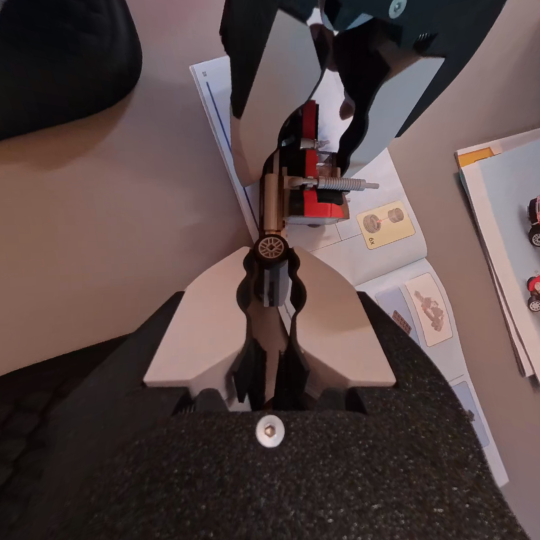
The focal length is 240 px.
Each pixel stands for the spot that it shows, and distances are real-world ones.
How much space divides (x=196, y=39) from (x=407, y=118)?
167mm

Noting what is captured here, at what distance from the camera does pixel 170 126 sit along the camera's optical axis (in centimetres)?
17.6

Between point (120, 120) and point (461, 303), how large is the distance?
0.30 m

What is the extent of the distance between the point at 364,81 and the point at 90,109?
0.18 metres

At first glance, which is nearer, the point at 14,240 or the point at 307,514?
the point at 307,514

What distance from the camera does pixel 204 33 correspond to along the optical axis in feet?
0.58

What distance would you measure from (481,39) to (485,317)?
0.19 meters

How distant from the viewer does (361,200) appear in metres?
0.19

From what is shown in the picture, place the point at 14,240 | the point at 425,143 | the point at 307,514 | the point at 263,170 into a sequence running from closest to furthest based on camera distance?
the point at 307,514 → the point at 263,170 → the point at 14,240 → the point at 425,143

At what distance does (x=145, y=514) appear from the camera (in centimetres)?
4.1

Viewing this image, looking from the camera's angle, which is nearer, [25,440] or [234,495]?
[234,495]

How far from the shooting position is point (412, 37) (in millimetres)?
90

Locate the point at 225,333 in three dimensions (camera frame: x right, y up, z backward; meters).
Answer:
(-0.014, -0.020, -0.077)

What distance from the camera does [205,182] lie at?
7.00 inches

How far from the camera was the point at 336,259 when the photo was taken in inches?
7.26

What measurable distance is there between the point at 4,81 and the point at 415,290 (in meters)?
0.31

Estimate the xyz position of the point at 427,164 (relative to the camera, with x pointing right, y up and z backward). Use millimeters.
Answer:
(130, 87, -192)

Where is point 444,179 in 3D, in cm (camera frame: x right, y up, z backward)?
(14.5, 7.6, -19.3)

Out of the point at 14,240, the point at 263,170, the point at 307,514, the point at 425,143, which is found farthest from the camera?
the point at 425,143

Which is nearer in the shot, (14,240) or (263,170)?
(263,170)

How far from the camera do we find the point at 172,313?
0.09 m

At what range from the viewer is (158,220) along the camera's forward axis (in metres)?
0.17

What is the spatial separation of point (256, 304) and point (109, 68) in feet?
0.61
